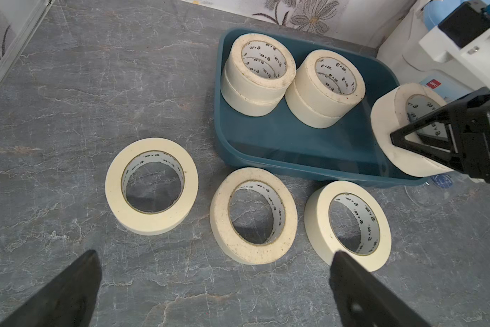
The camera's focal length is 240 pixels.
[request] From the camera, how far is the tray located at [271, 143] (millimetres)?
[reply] 409 mm
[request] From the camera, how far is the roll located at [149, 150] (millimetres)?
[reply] 323 mm
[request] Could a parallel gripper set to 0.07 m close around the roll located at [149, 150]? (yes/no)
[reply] no
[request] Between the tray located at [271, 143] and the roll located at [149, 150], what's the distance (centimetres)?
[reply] 20.7 cm
